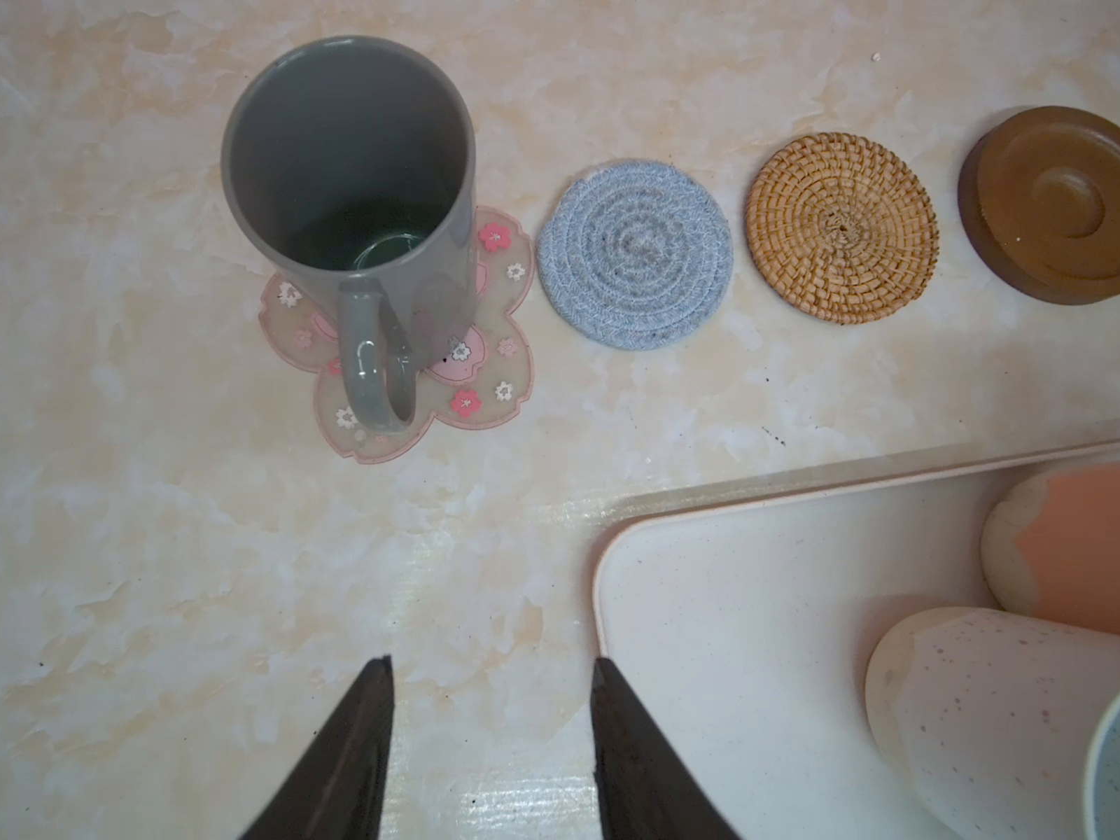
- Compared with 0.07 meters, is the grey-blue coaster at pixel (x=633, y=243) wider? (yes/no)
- Yes.
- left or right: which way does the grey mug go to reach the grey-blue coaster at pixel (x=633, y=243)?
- Right.
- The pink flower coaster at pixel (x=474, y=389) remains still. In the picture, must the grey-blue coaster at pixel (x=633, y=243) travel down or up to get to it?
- Down.
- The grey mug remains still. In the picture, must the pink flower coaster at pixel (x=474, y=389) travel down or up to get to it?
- Up.
